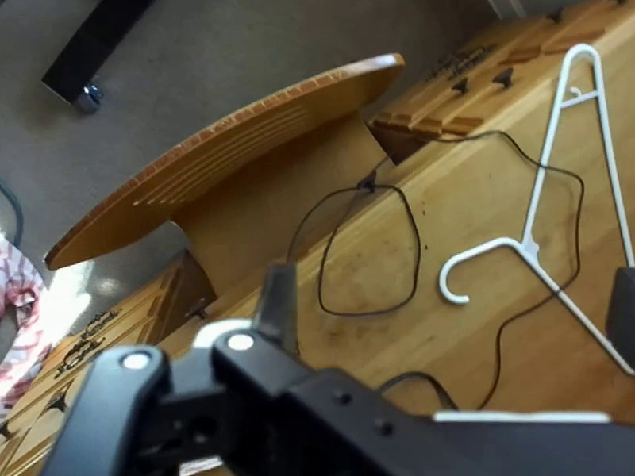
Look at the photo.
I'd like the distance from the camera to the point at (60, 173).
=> 131 centimeters from the camera.
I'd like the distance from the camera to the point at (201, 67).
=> 130 centimeters from the camera.
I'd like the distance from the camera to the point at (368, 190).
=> 69 centimeters from the camera.
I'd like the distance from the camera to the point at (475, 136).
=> 64 centimeters from the camera.
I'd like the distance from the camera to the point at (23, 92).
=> 126 centimeters from the camera.
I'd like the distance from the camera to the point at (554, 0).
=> 112 centimeters from the camera.
